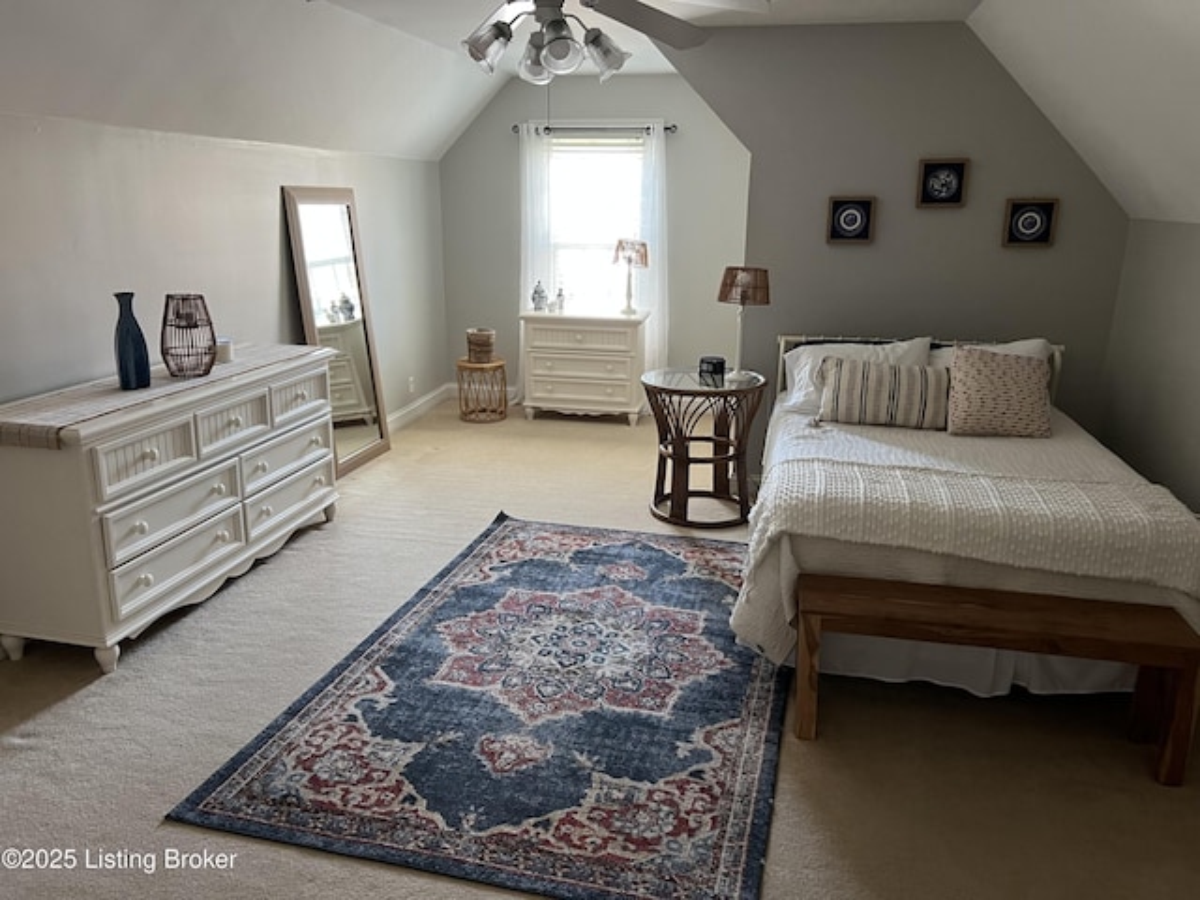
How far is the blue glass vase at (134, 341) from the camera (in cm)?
332.2
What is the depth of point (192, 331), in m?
3.531
